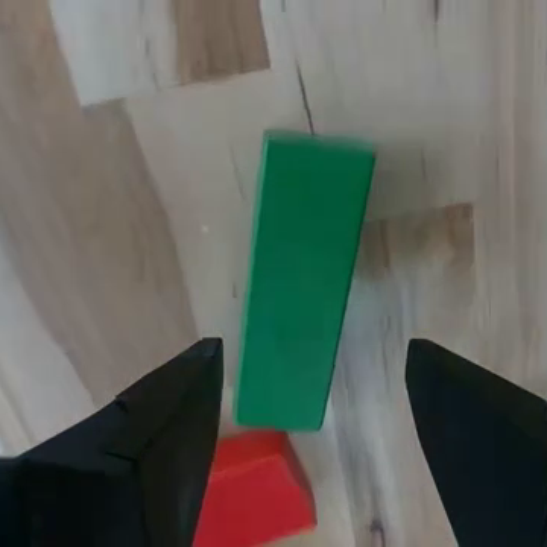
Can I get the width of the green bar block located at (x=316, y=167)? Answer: 0.024 meters
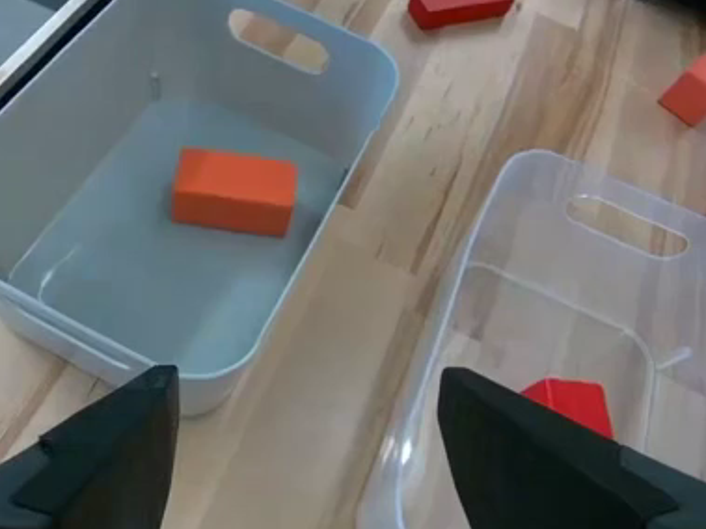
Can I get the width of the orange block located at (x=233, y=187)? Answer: 0.039 meters
